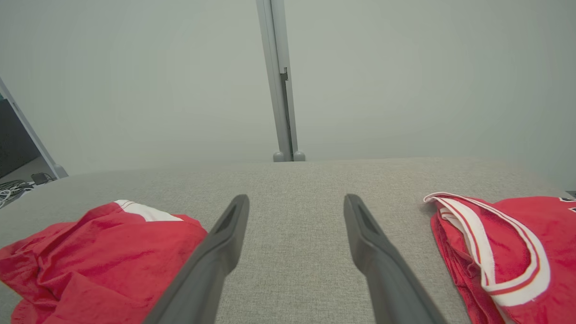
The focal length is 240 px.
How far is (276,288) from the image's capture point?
0.736 ft

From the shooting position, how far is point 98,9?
0.689 m

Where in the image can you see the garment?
[97,255]

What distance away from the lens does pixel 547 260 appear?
0.618 ft

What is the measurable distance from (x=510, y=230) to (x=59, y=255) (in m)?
0.457

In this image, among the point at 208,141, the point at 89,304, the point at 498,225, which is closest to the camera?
the point at 89,304

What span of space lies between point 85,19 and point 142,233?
0.817m

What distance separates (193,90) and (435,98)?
73.4 cm

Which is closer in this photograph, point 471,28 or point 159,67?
point 471,28

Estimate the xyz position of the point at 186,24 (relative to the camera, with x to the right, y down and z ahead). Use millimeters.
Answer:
(-285, -386, 681)

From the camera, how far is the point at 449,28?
593mm

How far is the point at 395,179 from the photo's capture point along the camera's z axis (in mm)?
381

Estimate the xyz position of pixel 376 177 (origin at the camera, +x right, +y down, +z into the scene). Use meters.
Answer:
(0.147, 0.026, 0.389)

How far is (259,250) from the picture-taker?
0.880ft

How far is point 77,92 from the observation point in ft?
2.713

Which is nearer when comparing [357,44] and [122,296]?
[122,296]

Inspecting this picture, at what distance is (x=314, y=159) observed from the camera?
0.824m

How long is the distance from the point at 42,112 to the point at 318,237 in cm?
118.3
